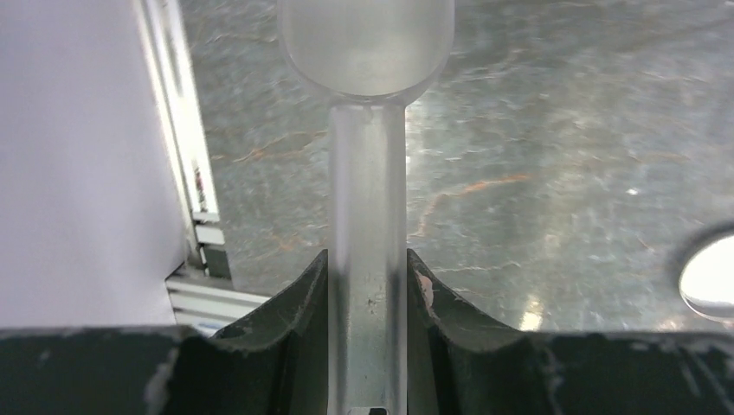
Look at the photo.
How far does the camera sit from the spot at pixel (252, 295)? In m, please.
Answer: 0.426 metres.
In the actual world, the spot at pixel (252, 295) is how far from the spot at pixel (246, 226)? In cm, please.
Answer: 9.0 centimetres.
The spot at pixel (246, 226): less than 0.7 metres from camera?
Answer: Yes.
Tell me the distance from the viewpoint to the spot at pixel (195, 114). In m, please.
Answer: 0.340 metres.
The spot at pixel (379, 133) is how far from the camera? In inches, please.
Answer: 4.6 inches.
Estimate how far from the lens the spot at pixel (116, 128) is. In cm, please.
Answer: 35.4 centimetres.
